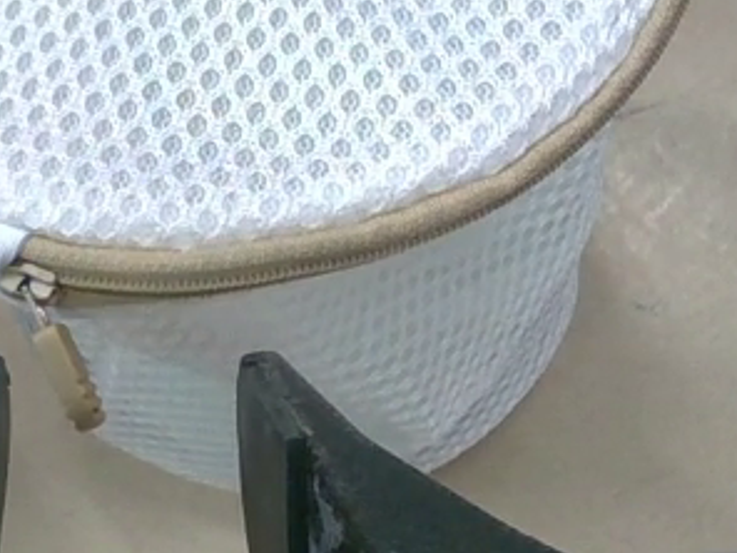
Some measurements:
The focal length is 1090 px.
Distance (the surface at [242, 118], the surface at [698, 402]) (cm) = 18.4
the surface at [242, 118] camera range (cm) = 16.2
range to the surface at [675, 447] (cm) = 30.1
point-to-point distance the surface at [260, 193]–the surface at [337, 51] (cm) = 2.6
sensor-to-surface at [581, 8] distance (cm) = 16.9
